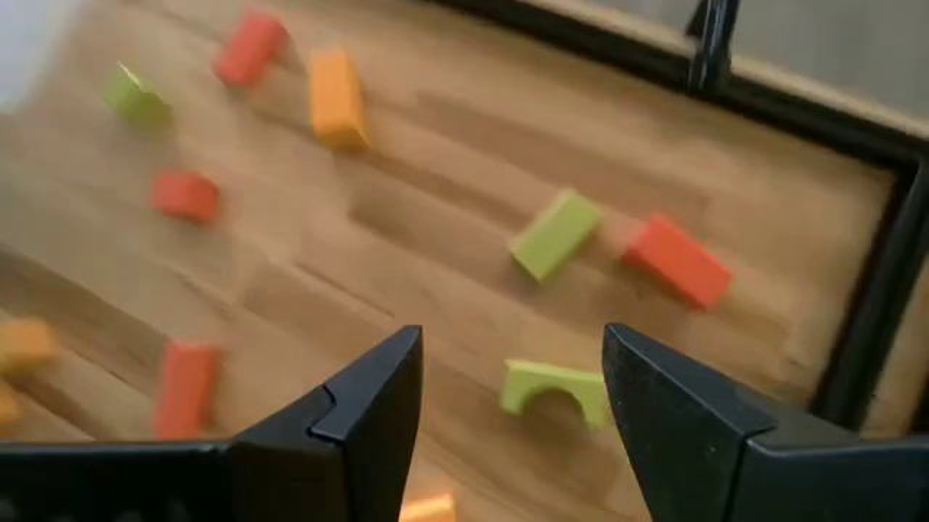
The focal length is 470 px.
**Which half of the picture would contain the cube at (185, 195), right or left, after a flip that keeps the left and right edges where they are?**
Left.

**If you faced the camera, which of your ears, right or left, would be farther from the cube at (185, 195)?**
Left.

